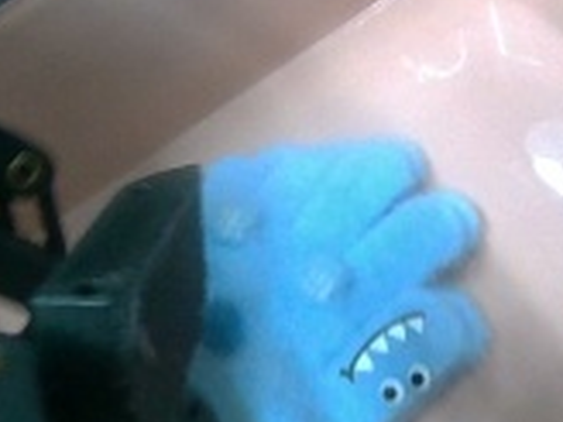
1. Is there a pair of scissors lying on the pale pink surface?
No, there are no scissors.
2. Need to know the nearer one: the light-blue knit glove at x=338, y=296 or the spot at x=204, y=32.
the light-blue knit glove at x=338, y=296
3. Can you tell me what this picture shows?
A fuzzy blue glove with a toothy cartoon face on one finger lies on a shiny pale pink surface, with a dark gripper part at the left.
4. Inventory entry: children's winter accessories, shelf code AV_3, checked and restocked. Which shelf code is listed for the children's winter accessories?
AV_3
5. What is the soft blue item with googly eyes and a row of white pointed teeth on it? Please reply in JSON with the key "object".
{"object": "glove"}
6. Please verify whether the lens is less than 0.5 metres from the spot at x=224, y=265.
yes
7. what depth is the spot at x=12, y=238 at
approx. 0.108 metres
